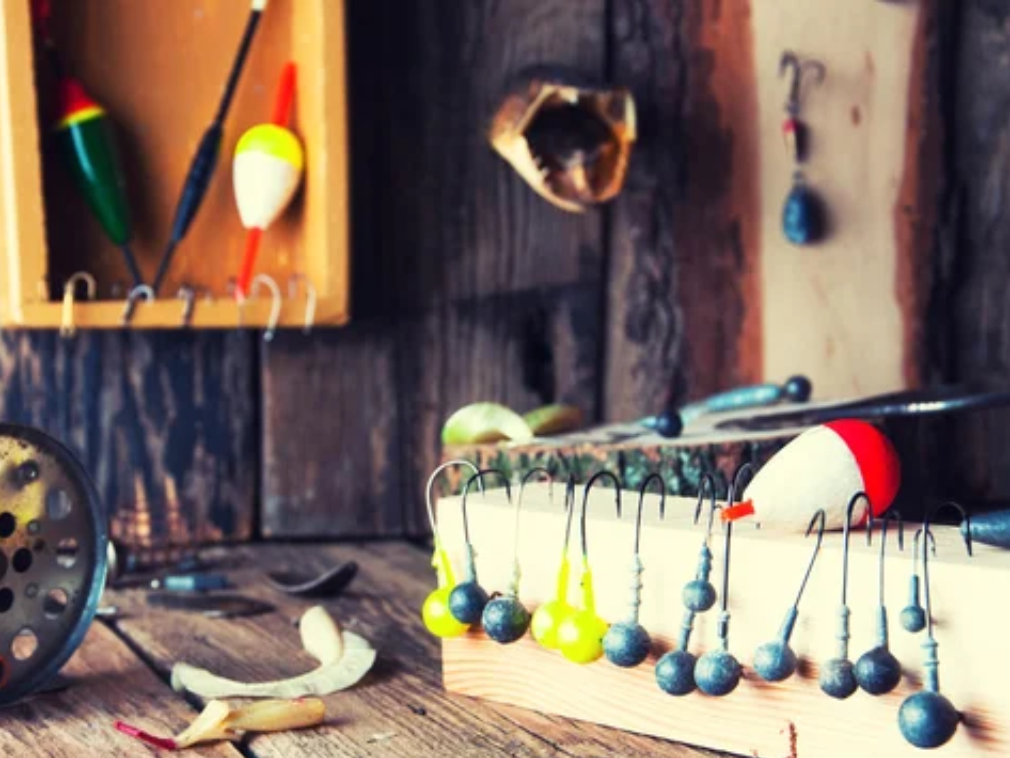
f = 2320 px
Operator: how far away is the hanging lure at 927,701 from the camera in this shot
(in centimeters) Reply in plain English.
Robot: 59.7 centimetres or so.
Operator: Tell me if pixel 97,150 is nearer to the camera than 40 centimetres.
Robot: no
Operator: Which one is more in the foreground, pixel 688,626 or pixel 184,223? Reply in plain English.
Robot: It looks like pixel 688,626 is nearer.
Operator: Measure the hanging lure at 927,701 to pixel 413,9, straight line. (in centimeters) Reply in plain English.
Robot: The distance is about 43.8 centimetres.
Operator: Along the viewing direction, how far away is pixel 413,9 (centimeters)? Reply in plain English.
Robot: 93.6 centimetres from the camera.
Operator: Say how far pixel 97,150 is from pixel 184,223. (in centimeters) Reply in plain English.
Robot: Close to 4.3 centimetres.
